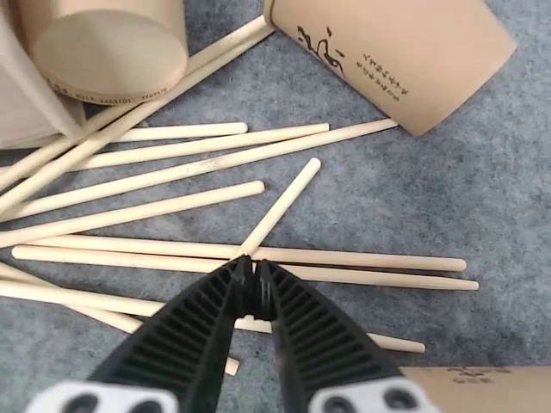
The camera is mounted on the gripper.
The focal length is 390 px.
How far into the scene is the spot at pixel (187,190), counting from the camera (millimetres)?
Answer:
171 mm
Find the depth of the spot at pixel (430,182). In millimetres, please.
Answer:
183 mm
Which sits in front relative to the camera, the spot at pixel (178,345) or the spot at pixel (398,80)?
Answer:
the spot at pixel (178,345)
